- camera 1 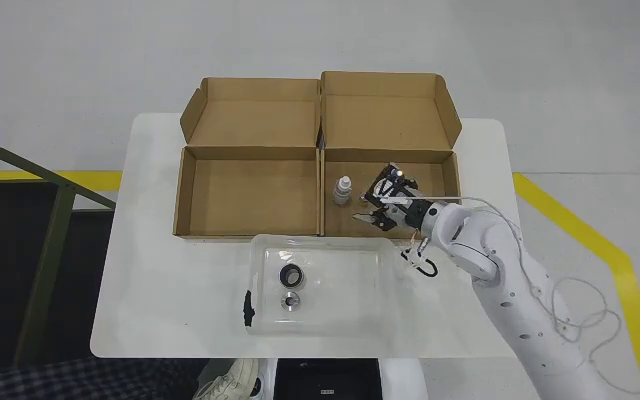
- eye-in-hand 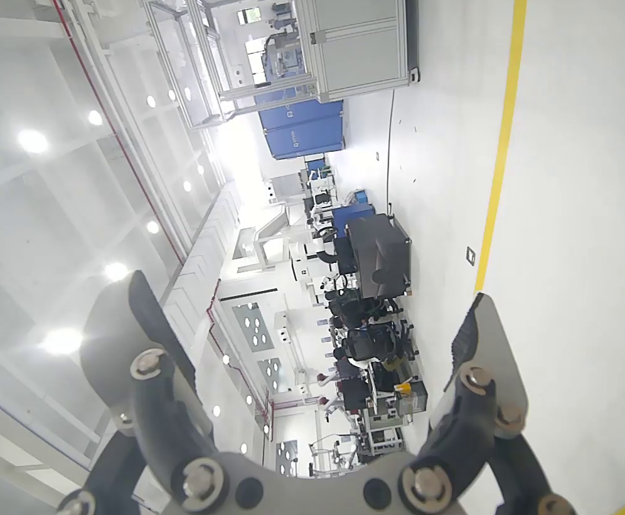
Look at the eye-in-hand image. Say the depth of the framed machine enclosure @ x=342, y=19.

1.90m

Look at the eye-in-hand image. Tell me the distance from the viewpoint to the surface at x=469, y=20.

1.36m

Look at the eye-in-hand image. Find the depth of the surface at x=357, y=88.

2.12m

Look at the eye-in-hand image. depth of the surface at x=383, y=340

4.21m

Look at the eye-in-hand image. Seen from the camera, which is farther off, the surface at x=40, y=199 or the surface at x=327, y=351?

the surface at x=327, y=351

